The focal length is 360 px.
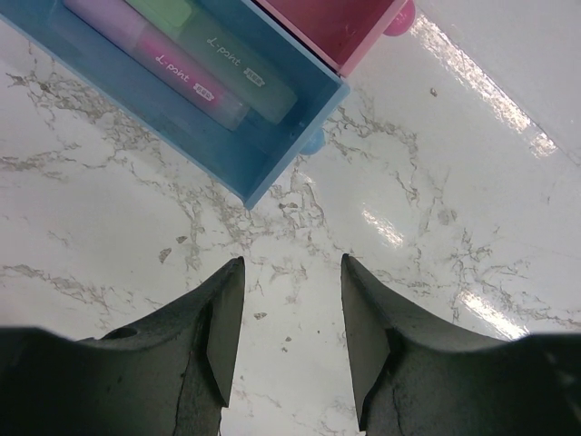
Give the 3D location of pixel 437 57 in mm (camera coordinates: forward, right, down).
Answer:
(211, 84, -97)

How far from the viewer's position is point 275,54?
0.189 meters

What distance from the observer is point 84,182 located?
25.9cm

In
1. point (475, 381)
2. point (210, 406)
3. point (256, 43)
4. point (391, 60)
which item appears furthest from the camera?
point (391, 60)

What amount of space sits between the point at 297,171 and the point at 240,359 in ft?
0.596

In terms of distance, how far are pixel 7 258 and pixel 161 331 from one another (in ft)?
0.987

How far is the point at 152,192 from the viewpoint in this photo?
0.849ft

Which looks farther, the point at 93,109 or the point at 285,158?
the point at 93,109

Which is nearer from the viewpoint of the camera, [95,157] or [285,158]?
[285,158]

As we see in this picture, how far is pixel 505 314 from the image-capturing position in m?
0.281

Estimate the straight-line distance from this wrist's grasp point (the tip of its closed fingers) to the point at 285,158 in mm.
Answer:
48

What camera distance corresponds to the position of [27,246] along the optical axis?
11.22 inches

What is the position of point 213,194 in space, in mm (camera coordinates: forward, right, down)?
(257, -59, -18)

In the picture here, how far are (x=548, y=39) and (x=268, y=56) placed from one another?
0.162 m

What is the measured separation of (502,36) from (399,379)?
0.219 metres

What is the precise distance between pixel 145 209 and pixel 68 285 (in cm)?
10.7

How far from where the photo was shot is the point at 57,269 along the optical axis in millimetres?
292

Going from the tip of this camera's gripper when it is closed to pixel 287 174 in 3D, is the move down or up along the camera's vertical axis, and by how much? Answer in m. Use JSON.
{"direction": "up", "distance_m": 0.049}

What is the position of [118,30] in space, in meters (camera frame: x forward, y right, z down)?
(0.197, -0.099, -0.106)

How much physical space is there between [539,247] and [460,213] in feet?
0.216

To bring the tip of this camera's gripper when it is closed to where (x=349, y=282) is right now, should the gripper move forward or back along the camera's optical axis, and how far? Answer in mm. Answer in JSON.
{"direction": "back", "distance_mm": 27}

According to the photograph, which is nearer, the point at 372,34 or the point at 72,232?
the point at 372,34

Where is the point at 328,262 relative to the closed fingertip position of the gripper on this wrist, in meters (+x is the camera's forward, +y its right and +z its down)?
(0.123, 0.026, 0.014)

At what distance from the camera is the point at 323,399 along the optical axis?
33.2 cm

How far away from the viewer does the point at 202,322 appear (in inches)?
3.29

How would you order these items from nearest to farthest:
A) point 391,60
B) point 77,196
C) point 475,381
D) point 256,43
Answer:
1. point 475,381
2. point 256,43
3. point 391,60
4. point 77,196

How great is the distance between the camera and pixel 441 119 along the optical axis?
22.5cm
